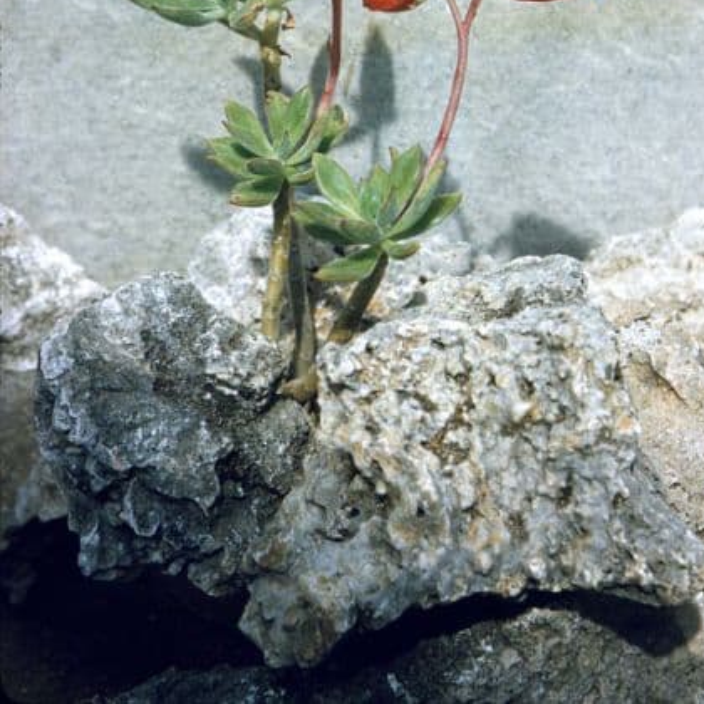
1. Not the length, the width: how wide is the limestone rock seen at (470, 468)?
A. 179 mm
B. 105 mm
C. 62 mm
B.
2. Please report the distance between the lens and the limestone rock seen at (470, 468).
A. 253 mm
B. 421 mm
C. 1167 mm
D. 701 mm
B.
